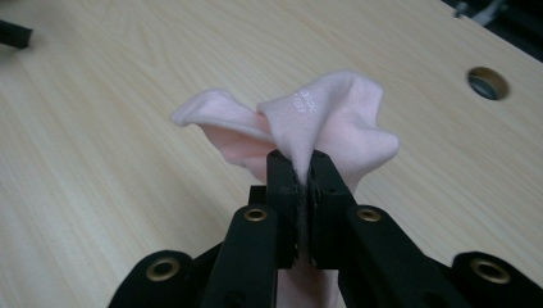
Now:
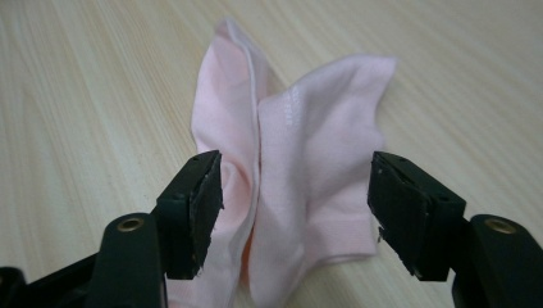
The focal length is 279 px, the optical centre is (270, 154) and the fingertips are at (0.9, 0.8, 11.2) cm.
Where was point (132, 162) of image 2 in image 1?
[89, 212]
